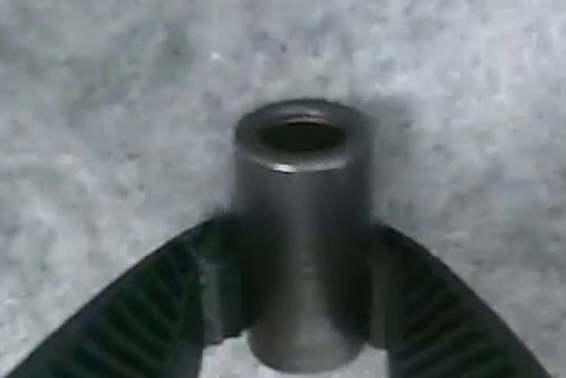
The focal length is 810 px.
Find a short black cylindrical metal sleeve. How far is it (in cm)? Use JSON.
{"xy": [303, 206], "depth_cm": 10.3}
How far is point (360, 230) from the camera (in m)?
0.110
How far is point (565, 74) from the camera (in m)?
0.106
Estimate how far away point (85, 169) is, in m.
0.113
